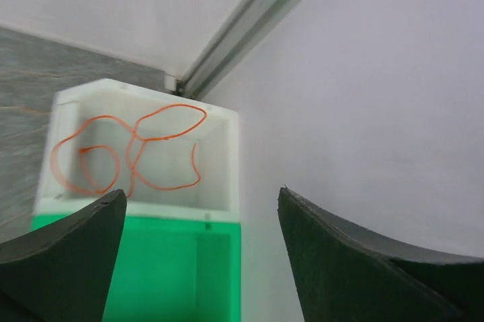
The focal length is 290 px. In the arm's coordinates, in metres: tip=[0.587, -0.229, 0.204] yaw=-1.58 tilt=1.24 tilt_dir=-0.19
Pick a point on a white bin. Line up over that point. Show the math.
White bin: pixel (206, 201)
Spot straight below the gripper: (141, 217)
Error right in the image ~ 0.089 m
Error up in the image ~ 0.029 m
Image right, in the arm's axes = (cos(yaw), sin(yaw)) = (cos(-1.58), sin(-1.58)) = (-0.009, -1.000)
Image up, in the arm's axes = (-sin(yaw), cos(yaw)) = (1.000, -0.009)
Move = error right * image right + error up * image up = 0.089 * (-0.009, -1.000) + 0.029 * (1.000, -0.009) = (0.028, -0.089) m
Goal = tip + move = (0.587, -0.229) + (0.028, -0.089) = (0.615, -0.318) m
Length of the move = sqrt(0.028**2 + (-0.089)**2) = 0.093 m
Lined up already (within 0.02 m)? 0.093 >= 0.02, so no
